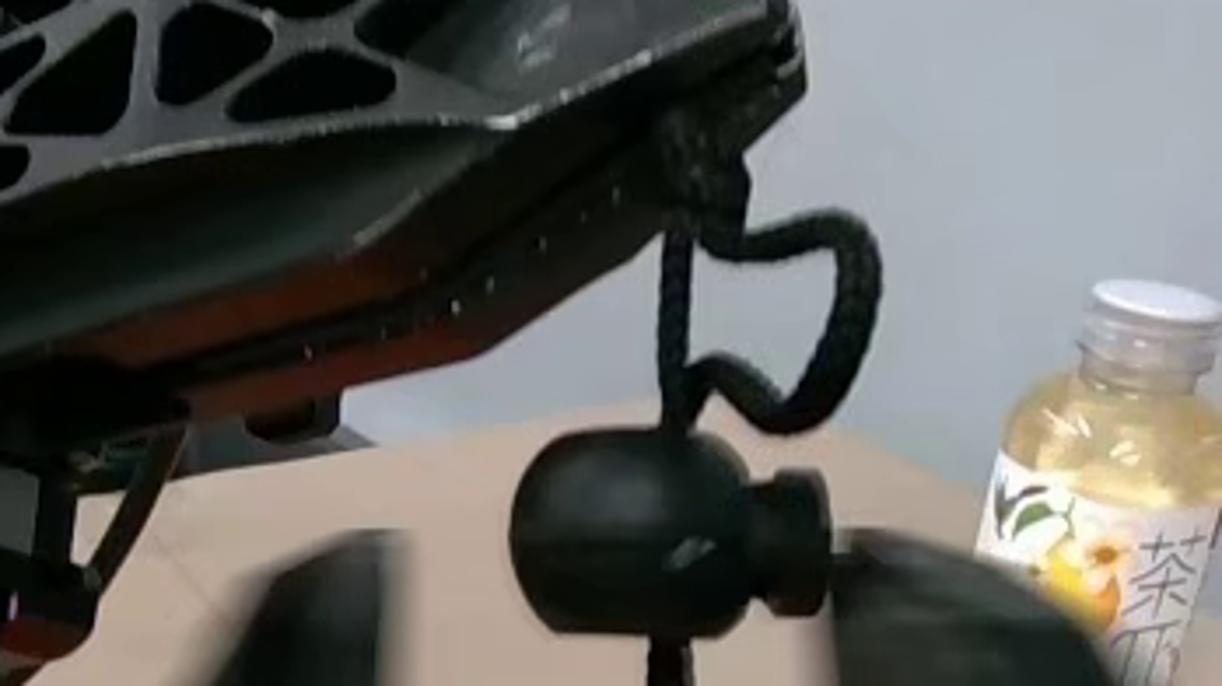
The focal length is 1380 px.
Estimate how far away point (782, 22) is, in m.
0.083
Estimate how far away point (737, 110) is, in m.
0.088
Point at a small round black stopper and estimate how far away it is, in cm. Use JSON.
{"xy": [646, 537], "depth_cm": 9.1}
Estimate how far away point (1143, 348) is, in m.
0.402
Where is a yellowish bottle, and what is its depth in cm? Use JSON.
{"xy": [1118, 467], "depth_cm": 40.3}
